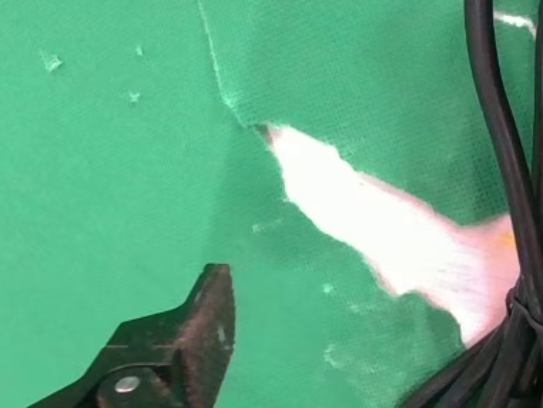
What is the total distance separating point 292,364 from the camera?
20.4cm

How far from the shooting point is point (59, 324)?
25.5cm

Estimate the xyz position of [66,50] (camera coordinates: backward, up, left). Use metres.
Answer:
(-0.219, 0.049, 0.064)

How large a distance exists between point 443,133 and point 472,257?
35 millimetres

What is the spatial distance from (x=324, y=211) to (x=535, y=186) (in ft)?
0.213

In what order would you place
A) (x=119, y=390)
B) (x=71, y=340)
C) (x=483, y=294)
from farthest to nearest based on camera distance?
(x=71, y=340) → (x=483, y=294) → (x=119, y=390)

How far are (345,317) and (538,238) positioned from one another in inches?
2.89

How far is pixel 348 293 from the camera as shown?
188mm

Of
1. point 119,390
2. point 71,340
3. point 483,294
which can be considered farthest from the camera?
point 71,340

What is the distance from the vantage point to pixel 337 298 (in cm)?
19.0

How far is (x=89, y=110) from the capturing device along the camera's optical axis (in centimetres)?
22.0

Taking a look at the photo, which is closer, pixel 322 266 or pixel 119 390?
pixel 119 390

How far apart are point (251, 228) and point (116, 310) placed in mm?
70

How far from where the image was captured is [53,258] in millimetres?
246

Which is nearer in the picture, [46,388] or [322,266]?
[322,266]

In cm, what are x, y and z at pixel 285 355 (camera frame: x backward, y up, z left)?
(-20.5, -5.0, -0.5)

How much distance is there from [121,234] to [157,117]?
4.6cm

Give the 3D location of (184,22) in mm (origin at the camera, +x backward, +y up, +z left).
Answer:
(-194, 53, 24)

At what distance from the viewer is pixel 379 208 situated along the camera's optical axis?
176mm

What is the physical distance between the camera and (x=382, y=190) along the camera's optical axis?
175mm

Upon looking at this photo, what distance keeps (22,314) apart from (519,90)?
0.686ft

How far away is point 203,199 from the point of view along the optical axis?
206 millimetres

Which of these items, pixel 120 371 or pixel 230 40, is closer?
pixel 120 371
